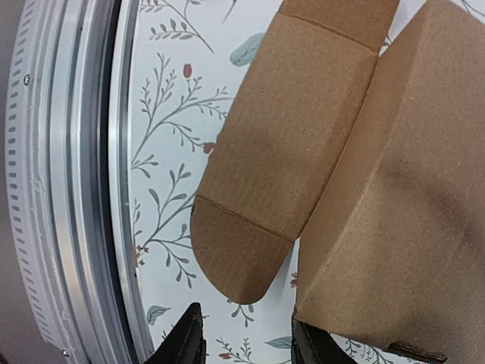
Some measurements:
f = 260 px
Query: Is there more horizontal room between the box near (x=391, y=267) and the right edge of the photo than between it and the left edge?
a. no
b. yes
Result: a
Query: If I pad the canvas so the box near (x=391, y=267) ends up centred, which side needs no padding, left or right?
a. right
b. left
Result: b
